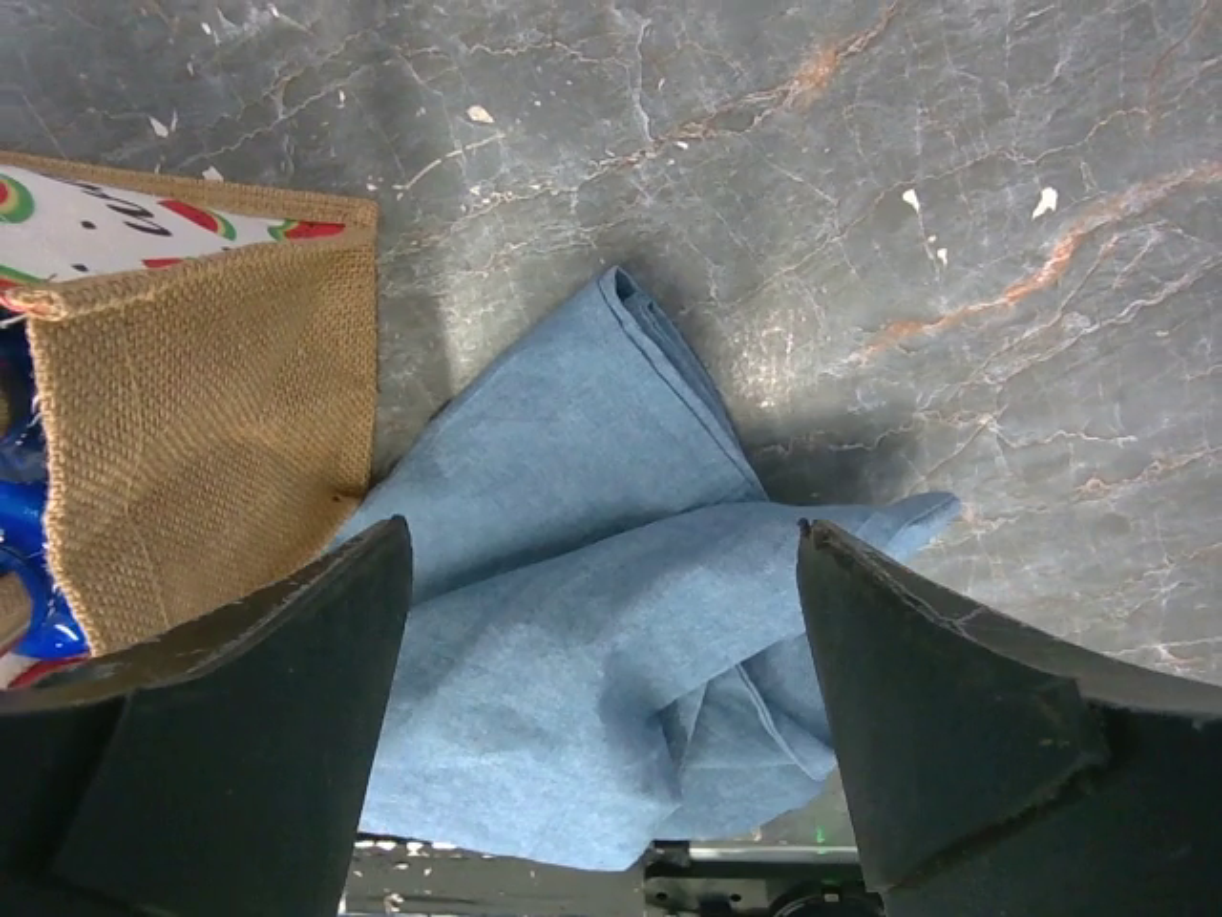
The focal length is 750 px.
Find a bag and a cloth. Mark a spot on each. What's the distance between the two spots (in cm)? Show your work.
Bag: at (210, 381), depth ≈ 21.7 cm
Cloth: at (604, 692), depth ≈ 26.3 cm
Offset in the image plane ≈ 15.6 cm
Depth offset = 26.3 - 21.7 = 4.6 cm
Distance = sqrt(offset in the image plane^2 + depth offset^2) = sqrt(15.6^2 + 4.6^2) = 16.3 cm
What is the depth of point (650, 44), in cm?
26.0
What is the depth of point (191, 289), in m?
0.194
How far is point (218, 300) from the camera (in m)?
0.207
